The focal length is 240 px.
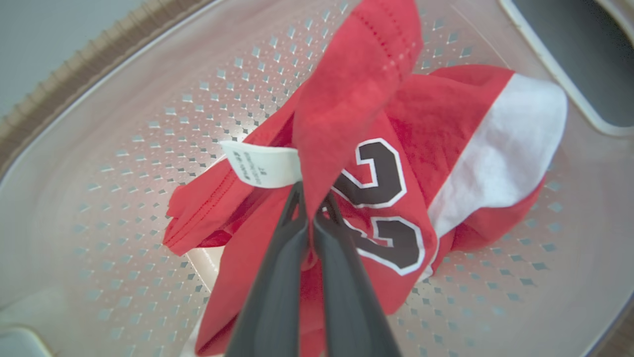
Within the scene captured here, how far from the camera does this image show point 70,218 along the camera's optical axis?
0.128 meters

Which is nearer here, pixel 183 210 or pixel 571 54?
pixel 183 210

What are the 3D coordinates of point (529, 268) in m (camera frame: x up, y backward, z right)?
(-0.059, -0.140, 0.128)

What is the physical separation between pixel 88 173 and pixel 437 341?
0.756ft

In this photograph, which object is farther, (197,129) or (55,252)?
(197,129)

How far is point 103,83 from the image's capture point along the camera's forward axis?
0.342 ft

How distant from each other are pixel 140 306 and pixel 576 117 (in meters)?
0.283

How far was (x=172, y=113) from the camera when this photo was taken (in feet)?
0.473

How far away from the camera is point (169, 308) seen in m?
0.175

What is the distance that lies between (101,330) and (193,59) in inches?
6.27

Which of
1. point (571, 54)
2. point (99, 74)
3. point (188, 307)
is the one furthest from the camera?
point (571, 54)

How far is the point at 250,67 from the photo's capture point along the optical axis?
0.156m

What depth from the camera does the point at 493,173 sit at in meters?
0.121

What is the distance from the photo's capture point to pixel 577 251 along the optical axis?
12.3 cm

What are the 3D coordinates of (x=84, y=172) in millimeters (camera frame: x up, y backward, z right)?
(0, -128, -129)

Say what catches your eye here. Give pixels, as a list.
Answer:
- white label (260, 166)

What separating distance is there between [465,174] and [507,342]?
0.091 metres

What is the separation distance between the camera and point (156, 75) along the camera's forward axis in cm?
11.8
